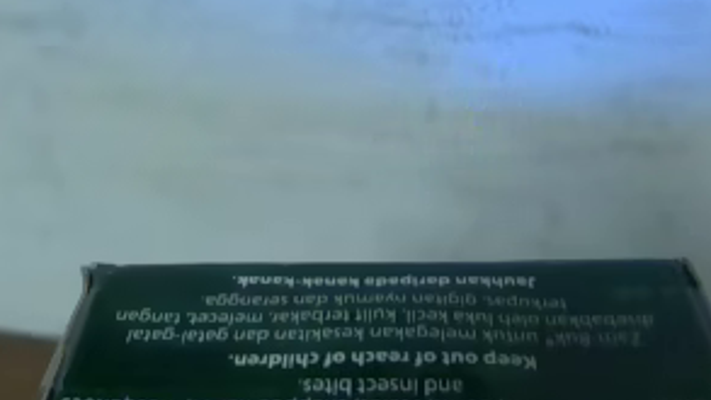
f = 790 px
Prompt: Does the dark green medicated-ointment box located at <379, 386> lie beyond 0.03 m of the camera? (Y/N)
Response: Y

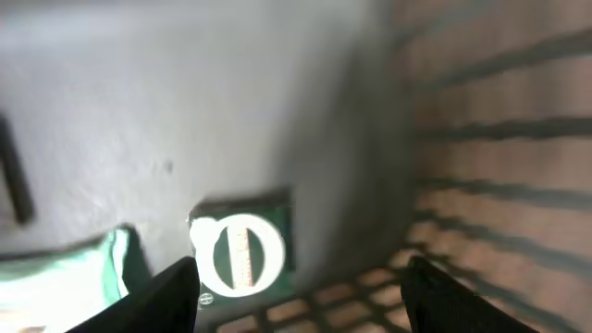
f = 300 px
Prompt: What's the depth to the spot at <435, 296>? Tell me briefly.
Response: Somewhere near 0.069 m.

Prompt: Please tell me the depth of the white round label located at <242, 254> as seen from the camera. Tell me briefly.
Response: It's roughly 0.205 m from the lens.

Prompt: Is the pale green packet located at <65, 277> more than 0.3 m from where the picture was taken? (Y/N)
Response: N

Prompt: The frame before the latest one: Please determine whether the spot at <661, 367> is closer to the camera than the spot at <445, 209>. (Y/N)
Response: Y

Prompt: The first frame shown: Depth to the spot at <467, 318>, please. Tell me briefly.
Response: Roughly 0.069 m.

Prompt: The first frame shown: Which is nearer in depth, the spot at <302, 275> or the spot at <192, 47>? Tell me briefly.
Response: Closer: the spot at <302, 275>

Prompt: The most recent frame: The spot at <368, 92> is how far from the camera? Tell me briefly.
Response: I'd estimate 0.235 m.

